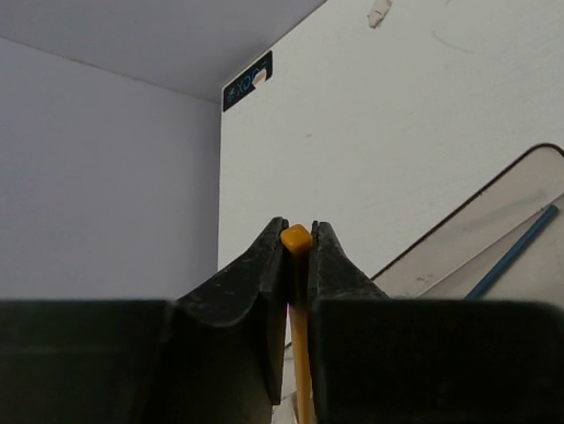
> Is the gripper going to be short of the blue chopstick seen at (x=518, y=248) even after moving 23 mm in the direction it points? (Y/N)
Y.
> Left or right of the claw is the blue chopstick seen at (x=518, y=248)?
Right.
